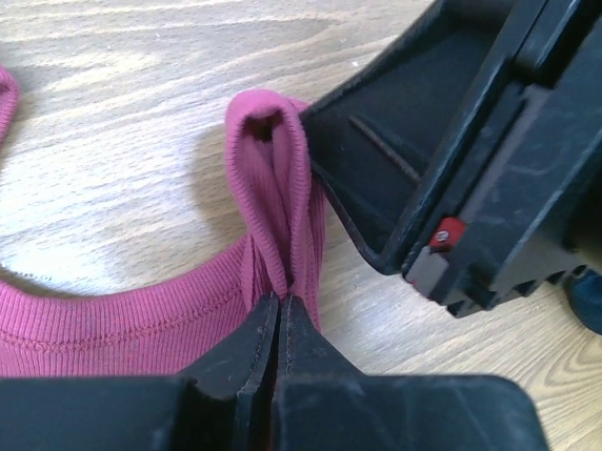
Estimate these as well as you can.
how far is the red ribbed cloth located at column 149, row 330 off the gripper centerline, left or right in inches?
left: 2
